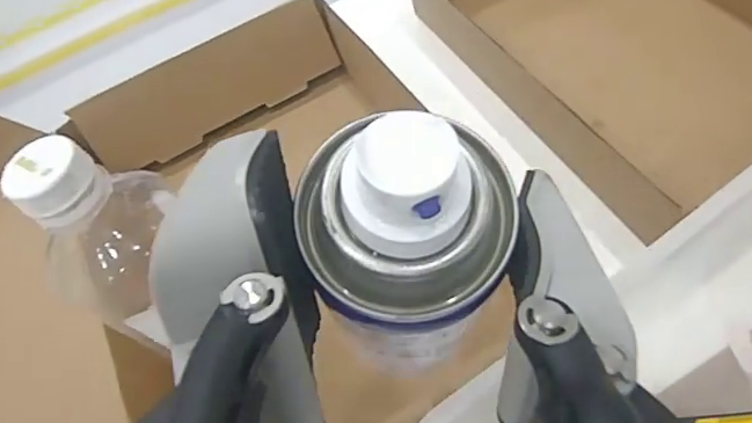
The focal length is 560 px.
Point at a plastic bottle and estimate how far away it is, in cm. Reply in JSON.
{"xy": [102, 221], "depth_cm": 22.2}
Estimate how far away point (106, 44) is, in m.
1.993
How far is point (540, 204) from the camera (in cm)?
11.9
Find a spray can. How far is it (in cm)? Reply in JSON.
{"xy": [406, 205], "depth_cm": 9.6}
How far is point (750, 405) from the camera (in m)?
0.275
